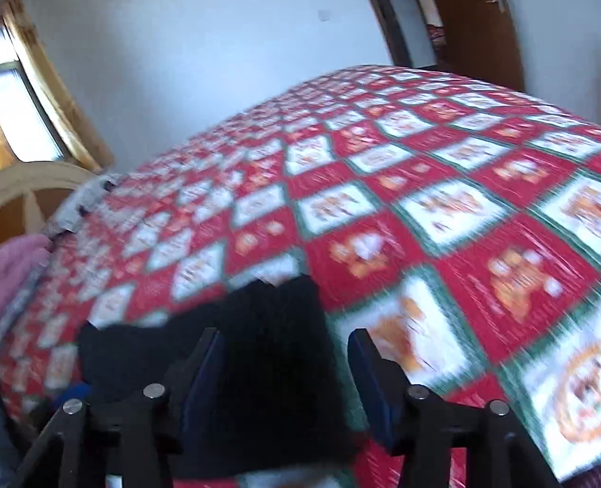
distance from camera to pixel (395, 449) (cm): 6.1
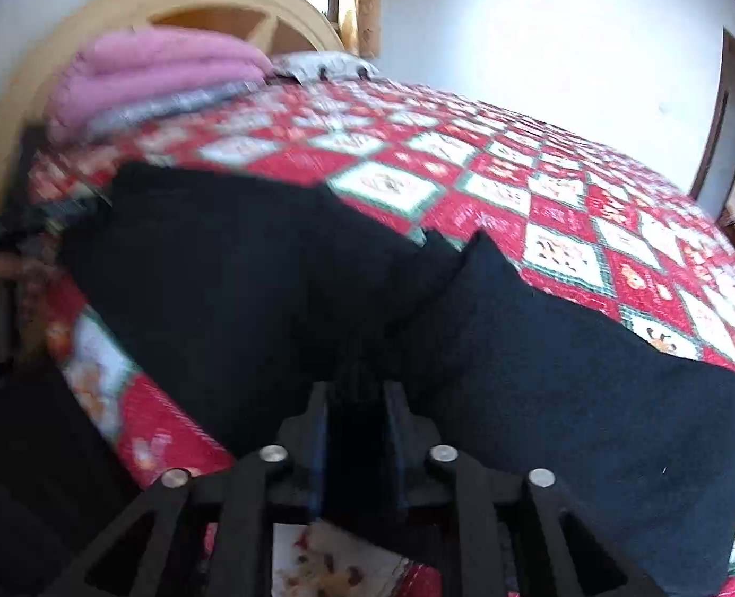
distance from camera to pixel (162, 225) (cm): 19.9
